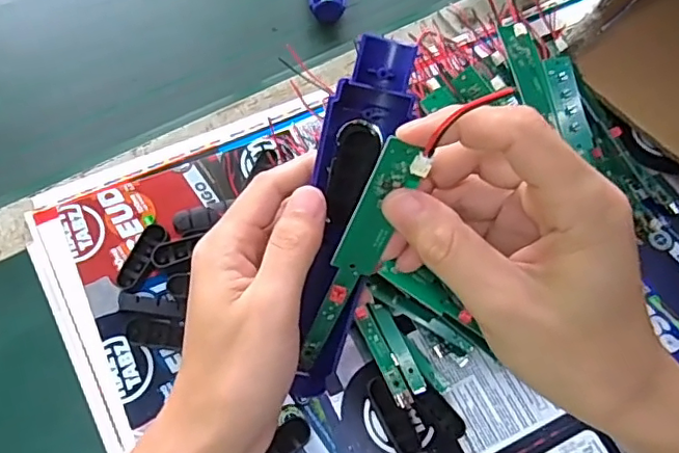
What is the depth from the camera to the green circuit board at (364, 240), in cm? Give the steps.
Edges: (413, 146), (300, 370)
Actual size across the line of sight: about 11.3 cm
Size in the image = sqrt((413 - 300)^2 + (370 - 146)^2) = 251 px
Focal length: about 580 px
Distance = focal length * actual size / size in the image = 580 * 11.3 / 251 = 26.1 cm
